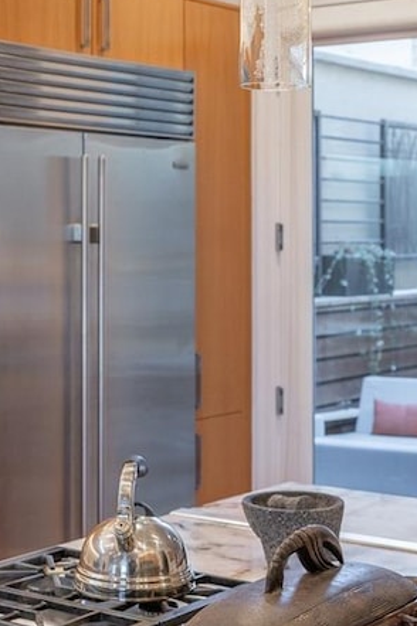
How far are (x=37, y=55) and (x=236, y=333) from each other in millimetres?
1452

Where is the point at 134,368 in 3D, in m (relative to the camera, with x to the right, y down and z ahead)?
(-0.23, 0.17, 4.04)

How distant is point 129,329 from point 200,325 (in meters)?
0.51

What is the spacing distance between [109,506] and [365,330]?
3.95 feet

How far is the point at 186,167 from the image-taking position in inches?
168

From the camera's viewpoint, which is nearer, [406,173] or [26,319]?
[26,319]

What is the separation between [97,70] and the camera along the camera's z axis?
3.86 metres

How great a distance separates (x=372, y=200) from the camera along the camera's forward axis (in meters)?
4.59

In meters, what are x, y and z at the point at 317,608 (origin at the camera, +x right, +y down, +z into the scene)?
(0.12, 0.34, 1.55)

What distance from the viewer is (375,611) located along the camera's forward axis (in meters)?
1.63

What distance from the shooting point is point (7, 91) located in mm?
3539

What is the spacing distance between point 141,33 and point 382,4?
0.87m

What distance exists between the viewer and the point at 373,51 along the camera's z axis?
14.8ft

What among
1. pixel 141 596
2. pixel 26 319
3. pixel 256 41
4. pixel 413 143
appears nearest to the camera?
pixel 256 41

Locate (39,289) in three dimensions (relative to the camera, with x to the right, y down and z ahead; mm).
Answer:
(-480, -66, 3673)

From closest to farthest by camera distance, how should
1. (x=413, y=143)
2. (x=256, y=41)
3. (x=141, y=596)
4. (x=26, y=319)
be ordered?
(x=256, y=41) → (x=141, y=596) → (x=26, y=319) → (x=413, y=143)

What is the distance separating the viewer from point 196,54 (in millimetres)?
4424

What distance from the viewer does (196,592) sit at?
196 centimetres

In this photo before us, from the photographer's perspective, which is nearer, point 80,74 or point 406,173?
point 80,74

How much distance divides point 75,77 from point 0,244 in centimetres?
59

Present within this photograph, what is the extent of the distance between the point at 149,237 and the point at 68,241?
1.31 ft

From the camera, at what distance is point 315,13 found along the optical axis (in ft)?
14.7

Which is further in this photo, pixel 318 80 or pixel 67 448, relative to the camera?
pixel 318 80
